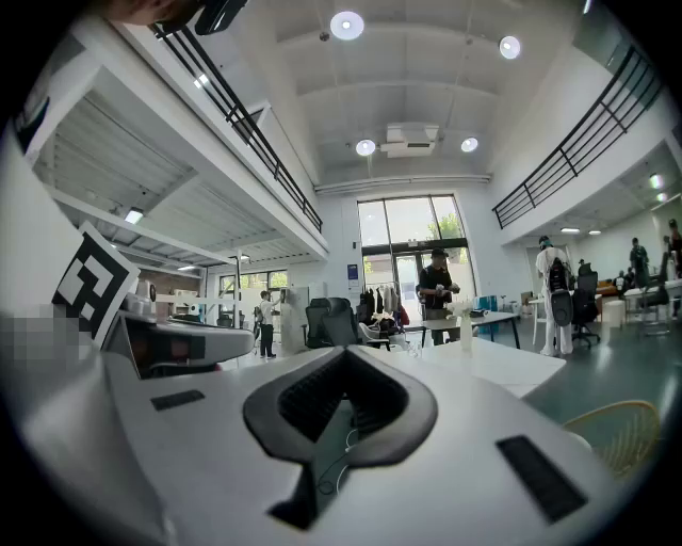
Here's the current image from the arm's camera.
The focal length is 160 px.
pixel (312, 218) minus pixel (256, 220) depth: 1.9 m
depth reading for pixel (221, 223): 2.6 m
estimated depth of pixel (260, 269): 5.1 m
